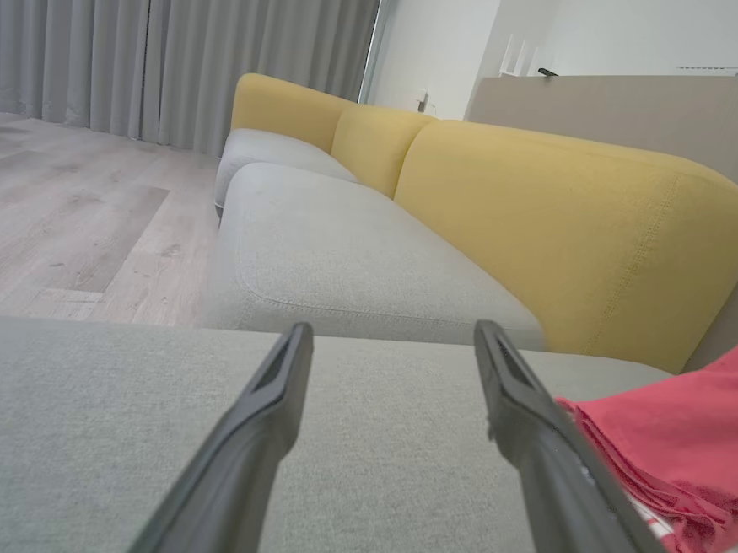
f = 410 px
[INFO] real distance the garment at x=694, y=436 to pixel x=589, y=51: 162 cm
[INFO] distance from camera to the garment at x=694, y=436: 26 cm
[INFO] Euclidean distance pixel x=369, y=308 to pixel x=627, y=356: 49 cm
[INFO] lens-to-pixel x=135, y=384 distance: 27 cm
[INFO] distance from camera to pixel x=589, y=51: 147 cm
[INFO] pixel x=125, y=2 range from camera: 281 cm
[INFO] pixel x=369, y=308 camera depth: 59 cm
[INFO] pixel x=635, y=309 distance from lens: 68 cm
